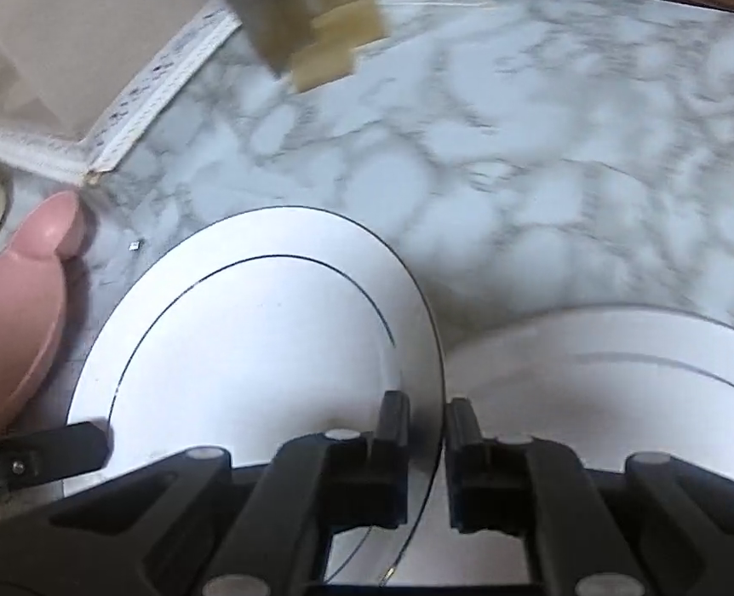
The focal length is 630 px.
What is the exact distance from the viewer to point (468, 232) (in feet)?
0.99

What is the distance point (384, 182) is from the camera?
0.34 m

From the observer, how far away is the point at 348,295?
180 millimetres

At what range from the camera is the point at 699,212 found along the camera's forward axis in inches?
10.07

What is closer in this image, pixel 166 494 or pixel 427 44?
pixel 166 494

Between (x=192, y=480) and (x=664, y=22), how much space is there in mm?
367

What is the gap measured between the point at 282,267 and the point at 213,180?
234 mm

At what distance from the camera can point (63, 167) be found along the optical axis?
1.284 ft

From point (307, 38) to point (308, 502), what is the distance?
420 mm

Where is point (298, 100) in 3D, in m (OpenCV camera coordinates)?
(-0.048, -0.134, 0.417)

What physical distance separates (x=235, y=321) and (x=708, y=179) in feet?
0.72

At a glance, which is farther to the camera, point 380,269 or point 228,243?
point 228,243

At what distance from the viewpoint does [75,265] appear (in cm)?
42.1

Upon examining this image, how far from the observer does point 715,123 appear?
27.6 centimetres

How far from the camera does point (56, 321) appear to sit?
349 millimetres

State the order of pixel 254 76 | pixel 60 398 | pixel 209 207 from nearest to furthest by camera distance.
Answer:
pixel 60 398
pixel 209 207
pixel 254 76

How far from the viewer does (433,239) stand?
30.8cm

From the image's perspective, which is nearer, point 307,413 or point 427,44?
point 307,413

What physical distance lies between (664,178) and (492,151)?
0.303ft

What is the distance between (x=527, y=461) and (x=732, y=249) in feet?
0.66

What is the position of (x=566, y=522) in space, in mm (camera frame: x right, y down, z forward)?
(24, 28, 72)

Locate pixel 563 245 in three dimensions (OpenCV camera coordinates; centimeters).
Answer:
(8.8, -2.3, 27.7)

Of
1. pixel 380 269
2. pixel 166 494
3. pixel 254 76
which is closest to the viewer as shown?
pixel 166 494
